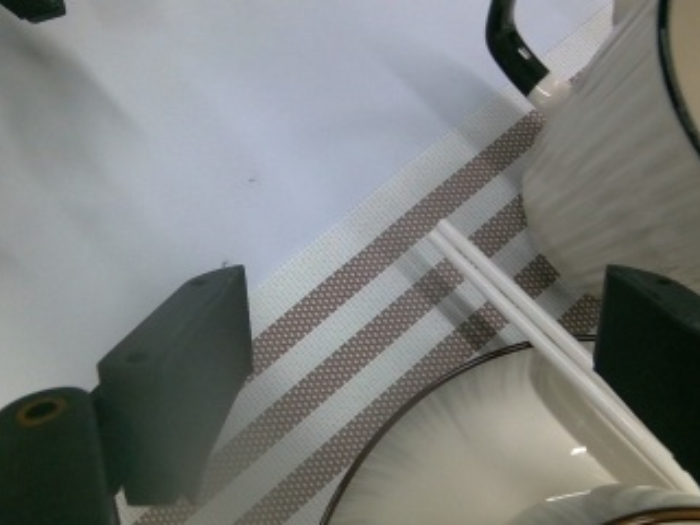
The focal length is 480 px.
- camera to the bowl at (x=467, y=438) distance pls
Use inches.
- About 6.3in
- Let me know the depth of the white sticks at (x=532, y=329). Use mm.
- About 140mm
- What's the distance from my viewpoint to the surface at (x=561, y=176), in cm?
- About 14.1cm
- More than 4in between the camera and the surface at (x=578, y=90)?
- Yes
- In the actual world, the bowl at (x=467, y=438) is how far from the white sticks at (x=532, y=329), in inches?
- About 1.9in
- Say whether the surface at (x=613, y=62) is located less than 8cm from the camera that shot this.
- No
